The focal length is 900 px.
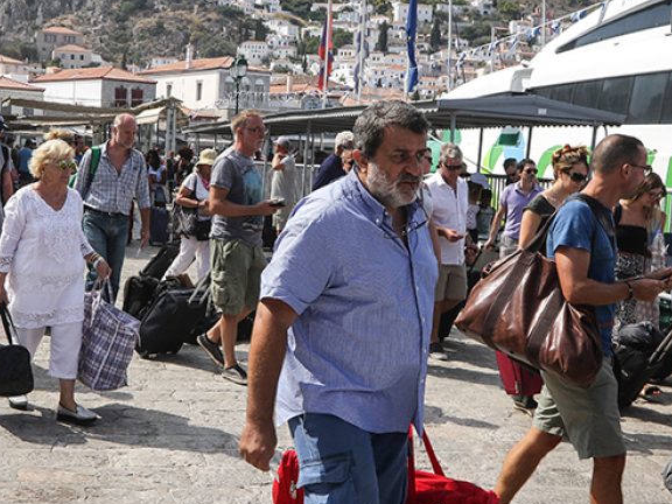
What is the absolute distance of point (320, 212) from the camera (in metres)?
2.57

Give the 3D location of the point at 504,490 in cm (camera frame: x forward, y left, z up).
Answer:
(392, -72, -102)

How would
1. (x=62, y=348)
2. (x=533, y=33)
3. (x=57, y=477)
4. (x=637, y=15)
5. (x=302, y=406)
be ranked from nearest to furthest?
(x=302, y=406) < (x=57, y=477) < (x=62, y=348) < (x=637, y=15) < (x=533, y=33)

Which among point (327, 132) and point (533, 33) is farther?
point (533, 33)

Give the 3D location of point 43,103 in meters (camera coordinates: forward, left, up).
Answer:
(30.85, 10.28, 5.23)

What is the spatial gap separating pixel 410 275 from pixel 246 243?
414 cm

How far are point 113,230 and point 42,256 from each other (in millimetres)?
2088

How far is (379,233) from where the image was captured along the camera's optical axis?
2.61m

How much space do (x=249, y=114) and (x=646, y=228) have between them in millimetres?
3277

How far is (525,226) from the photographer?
4.66m

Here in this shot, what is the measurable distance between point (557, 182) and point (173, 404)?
291cm

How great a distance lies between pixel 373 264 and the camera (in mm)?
2588

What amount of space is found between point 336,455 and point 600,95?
21.9 metres

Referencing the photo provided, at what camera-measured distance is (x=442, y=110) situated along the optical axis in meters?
11.7

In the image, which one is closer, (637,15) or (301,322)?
(301,322)

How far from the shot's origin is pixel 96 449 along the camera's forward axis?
4.93 meters

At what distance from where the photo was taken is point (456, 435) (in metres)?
5.74

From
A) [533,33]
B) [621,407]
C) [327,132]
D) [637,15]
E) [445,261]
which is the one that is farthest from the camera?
[533,33]

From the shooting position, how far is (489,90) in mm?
32662

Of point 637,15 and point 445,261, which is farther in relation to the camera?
point 637,15

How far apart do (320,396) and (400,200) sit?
2.01 ft

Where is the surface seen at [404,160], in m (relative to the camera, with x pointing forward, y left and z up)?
(2.64, -0.20, 0.27)

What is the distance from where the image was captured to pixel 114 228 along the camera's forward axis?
730 cm
